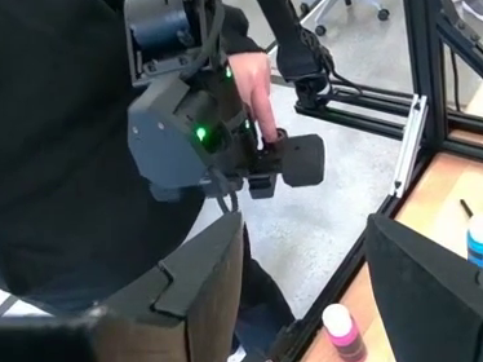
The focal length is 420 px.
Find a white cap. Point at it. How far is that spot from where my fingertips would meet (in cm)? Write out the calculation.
Where the fingertips would meet: pixel (309, 230), depth ≈ 10.9 cm
White cap: pixel (339, 323), depth ≈ 42.6 cm
Forward = object depth − fingertip depth = 42.6 − 10.9 = 31.7 cm
Right of the fingertips ≈ 6.1 cm
Down from the fingertips ≈ 14.9 cm
Total distance = √(forward² + right² + down²) = √(31.7² + 6.1² + 14.9²) = 35.6 cm
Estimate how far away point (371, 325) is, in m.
0.511
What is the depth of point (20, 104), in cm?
41.7
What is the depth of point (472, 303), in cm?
6.2
